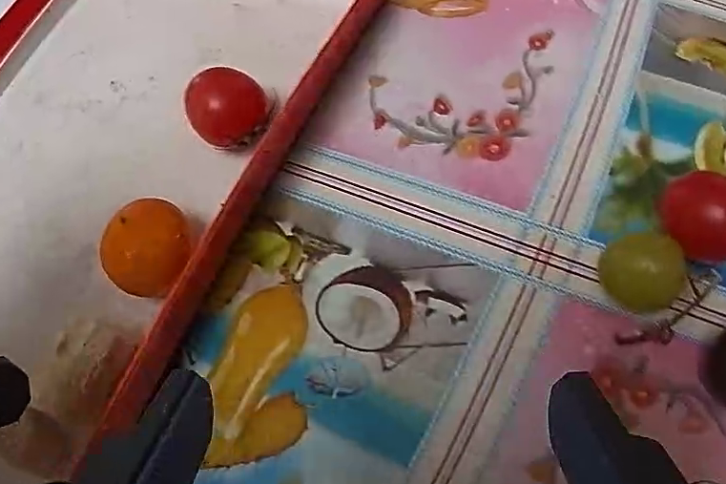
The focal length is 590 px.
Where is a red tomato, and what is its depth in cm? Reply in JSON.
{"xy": [226, 104], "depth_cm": 21.4}
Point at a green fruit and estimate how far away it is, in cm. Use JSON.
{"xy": [639, 263], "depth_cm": 16.1}
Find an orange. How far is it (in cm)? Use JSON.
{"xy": [147, 246], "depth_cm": 18.8}
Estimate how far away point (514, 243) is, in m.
0.194
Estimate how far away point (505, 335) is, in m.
0.180
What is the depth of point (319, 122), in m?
0.237
